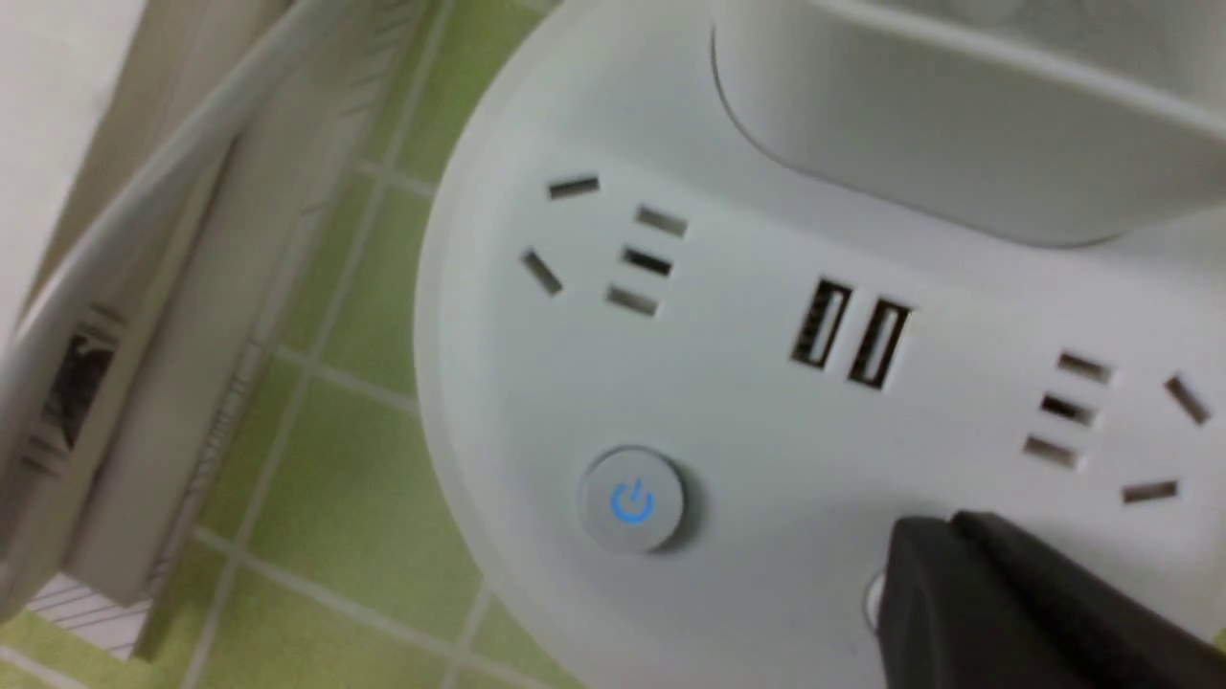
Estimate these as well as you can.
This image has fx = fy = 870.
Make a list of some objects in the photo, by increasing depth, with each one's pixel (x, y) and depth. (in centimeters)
1. white round power strip: [609, 263]; 13.3 cm
2. white cable: [30, 366]; 13.4 cm

